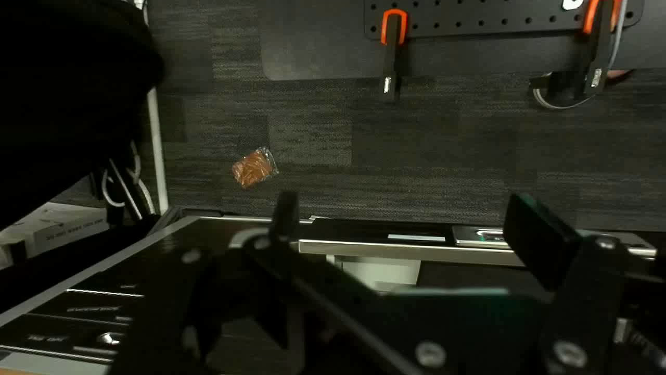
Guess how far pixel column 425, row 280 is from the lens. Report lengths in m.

0.514 metres.

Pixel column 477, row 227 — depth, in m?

0.490 metres.

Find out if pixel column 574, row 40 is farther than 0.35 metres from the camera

Yes.

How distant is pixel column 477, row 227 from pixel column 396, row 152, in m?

0.889 metres.

